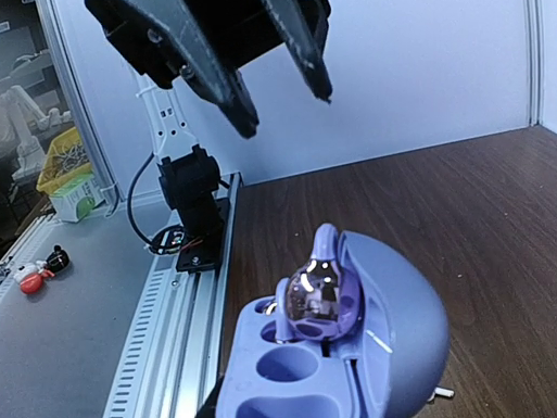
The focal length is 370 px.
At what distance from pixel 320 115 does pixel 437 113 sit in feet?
0.84

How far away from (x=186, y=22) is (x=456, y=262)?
1.394 ft

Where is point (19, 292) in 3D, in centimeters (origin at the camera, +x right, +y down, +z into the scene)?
(-48.7, 16.1, 56.1)

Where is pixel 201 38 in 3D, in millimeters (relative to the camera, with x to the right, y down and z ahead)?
(-21, -46, 91)

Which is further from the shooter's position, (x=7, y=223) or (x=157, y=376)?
(x=7, y=223)

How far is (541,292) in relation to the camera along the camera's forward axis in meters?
0.34

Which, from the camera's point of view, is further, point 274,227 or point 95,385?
point 274,227

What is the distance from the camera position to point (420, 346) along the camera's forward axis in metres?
0.07

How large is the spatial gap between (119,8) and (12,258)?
81.0cm

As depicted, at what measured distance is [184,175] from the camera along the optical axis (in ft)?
1.67

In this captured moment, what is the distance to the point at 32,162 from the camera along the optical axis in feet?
3.68

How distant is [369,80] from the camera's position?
0.69 metres

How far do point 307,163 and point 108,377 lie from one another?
0.56m

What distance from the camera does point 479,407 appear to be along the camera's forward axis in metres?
0.26

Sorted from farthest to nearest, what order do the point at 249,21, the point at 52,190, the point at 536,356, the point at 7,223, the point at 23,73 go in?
the point at 7,223, the point at 52,190, the point at 23,73, the point at 536,356, the point at 249,21

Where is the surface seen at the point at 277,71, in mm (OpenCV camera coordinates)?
(-2, -265, 676)

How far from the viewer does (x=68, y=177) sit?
0.86 metres

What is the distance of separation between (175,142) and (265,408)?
477mm

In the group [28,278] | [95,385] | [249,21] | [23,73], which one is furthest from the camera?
[23,73]

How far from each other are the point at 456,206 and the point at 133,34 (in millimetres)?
508

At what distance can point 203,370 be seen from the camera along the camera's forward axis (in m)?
0.36

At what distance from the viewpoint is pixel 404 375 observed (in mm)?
62

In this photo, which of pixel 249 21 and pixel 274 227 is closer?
pixel 249 21
